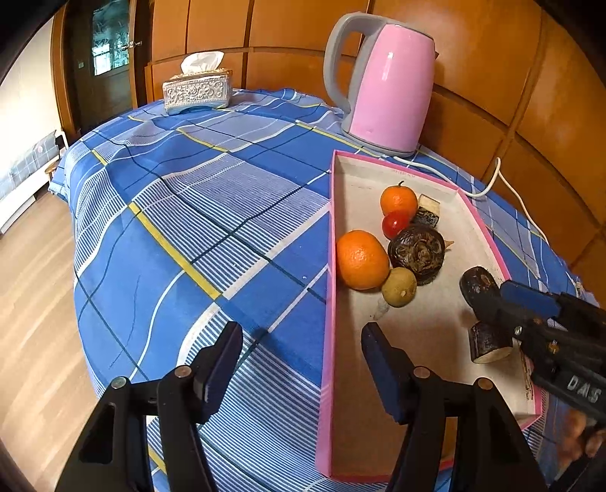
The camera is separated from pixel (297, 443) by 103mm.
From the viewpoint of this photo, pixel (241, 224) is 193mm away.
From the viewpoint of this photo, pixel (290, 141) is 324mm away.
Pixel (242, 396) sits 117mm from the camera.
